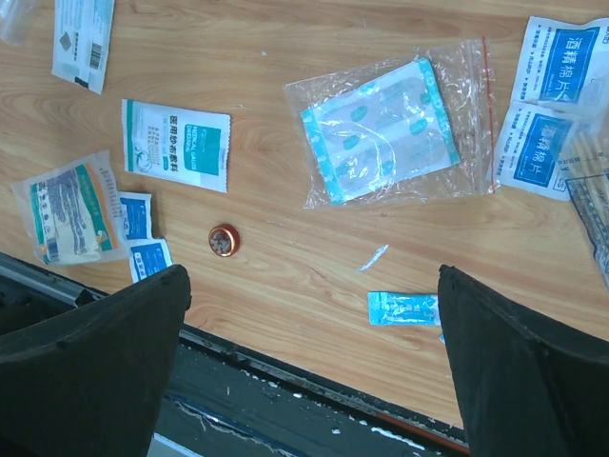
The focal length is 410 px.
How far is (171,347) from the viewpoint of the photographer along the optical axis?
5.31 inches

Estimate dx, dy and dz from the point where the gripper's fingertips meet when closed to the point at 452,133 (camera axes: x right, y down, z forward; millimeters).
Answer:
(88, -75, 94)

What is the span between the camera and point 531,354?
75mm

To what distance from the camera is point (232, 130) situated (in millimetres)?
306

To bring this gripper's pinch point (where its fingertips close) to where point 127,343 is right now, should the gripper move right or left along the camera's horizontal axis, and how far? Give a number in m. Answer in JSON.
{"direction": "left", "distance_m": 0.047}

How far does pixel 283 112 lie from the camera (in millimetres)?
286

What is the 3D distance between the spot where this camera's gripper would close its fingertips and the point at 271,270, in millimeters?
178

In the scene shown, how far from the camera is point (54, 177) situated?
1.288 feet

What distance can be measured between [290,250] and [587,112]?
20.7 centimetres

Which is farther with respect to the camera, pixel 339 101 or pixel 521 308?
pixel 339 101

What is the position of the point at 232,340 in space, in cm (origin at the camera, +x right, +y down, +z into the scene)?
(-6.2, 9.7, 36.0)

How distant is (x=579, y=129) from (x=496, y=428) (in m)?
0.182

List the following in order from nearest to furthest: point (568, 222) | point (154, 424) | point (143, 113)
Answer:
1. point (154, 424)
2. point (568, 222)
3. point (143, 113)

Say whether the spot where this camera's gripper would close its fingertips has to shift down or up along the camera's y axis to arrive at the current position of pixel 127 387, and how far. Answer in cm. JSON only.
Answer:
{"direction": "down", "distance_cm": 2.3}

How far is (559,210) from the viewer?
23.1 centimetres

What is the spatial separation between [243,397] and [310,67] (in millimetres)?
287

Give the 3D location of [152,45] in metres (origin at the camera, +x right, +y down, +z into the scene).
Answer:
(-0.115, -0.140, 0.315)

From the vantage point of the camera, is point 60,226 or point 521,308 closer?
point 521,308

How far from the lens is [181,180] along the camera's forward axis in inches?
13.19

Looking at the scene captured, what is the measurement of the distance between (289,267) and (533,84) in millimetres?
202

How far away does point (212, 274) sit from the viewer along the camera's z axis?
0.350m

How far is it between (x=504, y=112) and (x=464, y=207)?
0.060 m

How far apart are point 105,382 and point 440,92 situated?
226mm

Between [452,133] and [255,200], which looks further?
[255,200]

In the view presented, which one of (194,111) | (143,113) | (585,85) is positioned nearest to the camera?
(585,85)

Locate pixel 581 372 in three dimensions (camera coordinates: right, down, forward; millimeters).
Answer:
(42, 22, 59)

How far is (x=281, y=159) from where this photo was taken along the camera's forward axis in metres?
0.296
